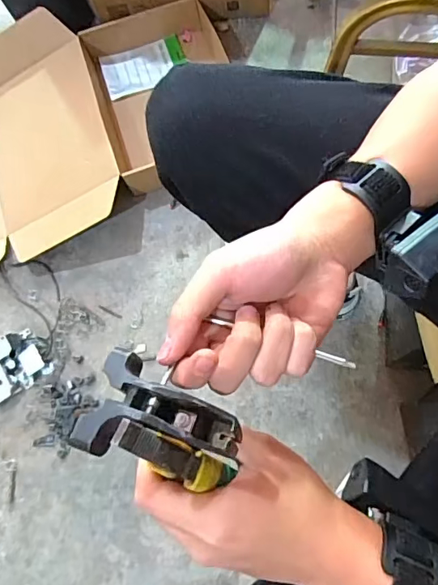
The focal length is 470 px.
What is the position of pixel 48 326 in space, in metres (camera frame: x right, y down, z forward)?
(-0.295, 0.048, 0.875)

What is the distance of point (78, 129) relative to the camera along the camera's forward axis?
2.968 feet

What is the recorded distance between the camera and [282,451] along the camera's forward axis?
0.286 m

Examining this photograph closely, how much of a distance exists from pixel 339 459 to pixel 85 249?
57.9cm

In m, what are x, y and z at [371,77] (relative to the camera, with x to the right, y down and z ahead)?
(0.334, -0.472, 0.932)

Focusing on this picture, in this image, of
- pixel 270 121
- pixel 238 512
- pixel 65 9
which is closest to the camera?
pixel 238 512

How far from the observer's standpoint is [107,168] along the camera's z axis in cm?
86.8

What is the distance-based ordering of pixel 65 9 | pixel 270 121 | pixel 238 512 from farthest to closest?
pixel 65 9 → pixel 270 121 → pixel 238 512

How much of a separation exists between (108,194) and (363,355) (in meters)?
0.526

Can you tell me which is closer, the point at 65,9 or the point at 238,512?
the point at 238,512

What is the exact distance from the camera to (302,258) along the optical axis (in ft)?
0.846

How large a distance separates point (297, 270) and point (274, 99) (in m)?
0.175

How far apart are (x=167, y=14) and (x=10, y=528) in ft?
3.282

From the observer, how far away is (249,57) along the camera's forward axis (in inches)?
38.57

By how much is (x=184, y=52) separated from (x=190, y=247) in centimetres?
48.0

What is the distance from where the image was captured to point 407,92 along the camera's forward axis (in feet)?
1.085

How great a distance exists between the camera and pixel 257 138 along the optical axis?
35.2 centimetres

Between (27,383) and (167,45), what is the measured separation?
0.757m

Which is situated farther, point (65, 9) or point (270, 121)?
point (65, 9)

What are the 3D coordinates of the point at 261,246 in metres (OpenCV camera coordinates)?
(0.025, -0.028, 0.255)

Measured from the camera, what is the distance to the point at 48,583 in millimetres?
788

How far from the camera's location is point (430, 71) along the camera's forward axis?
328 mm
